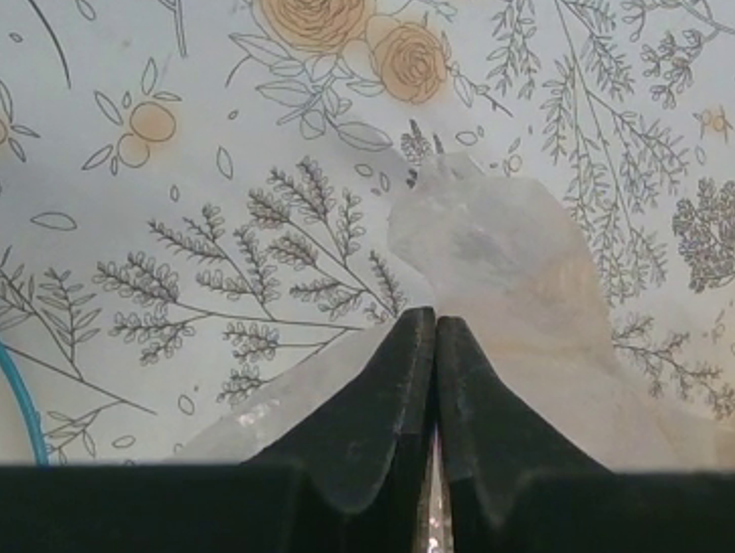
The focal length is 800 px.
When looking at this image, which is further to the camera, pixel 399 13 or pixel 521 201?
pixel 521 201

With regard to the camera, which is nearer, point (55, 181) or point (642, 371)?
point (55, 181)

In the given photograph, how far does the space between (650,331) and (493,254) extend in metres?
0.10

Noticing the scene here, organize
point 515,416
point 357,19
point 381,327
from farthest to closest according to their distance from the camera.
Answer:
point 381,327 > point 357,19 > point 515,416

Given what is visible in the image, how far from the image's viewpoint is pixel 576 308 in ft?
1.04

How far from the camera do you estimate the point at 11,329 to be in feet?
0.76

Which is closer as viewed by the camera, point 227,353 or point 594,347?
point 227,353

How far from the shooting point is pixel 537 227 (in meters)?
0.30

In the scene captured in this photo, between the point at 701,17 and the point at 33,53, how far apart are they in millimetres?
258

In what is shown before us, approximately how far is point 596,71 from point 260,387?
0.17m

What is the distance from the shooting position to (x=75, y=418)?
0.24 metres

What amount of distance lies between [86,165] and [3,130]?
2.3 centimetres

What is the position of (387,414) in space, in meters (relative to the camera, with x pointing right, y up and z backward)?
(0.003, -0.016, -0.094)

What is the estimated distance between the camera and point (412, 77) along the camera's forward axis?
26.9 cm

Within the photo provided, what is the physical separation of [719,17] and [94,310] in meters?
0.28

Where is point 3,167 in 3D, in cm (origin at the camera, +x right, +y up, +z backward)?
(-9.8, 3.0, -22.3)

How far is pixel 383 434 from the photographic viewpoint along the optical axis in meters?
0.09

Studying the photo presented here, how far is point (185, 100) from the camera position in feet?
0.79

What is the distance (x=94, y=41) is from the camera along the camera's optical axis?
226 mm

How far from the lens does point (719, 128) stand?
1.110ft

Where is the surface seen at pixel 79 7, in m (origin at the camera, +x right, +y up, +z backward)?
(-0.079, 0.074, -0.223)

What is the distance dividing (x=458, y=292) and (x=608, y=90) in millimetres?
103

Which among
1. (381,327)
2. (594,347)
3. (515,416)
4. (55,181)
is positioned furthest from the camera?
(594,347)
